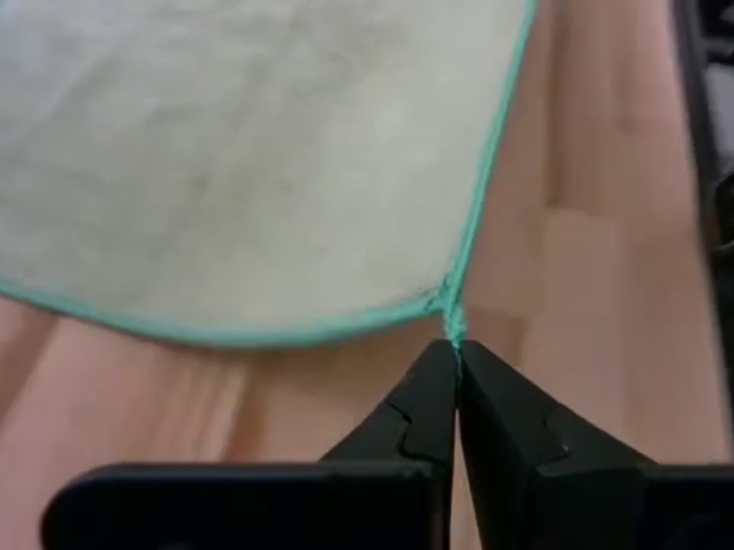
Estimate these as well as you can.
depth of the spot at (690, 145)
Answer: 12.2 in.
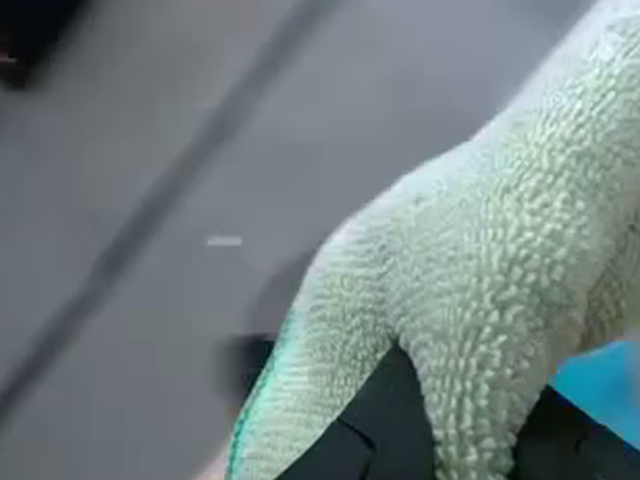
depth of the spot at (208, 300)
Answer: 59.6 in.
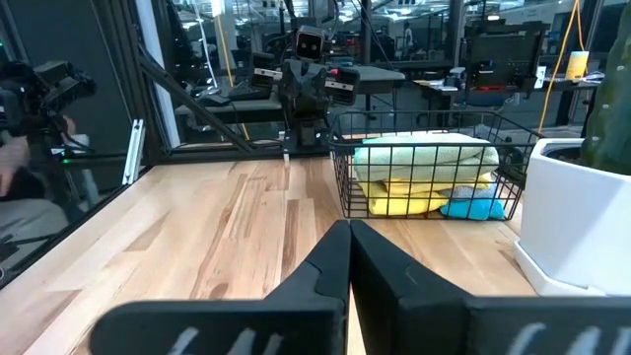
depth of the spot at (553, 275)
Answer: 12.0 in.
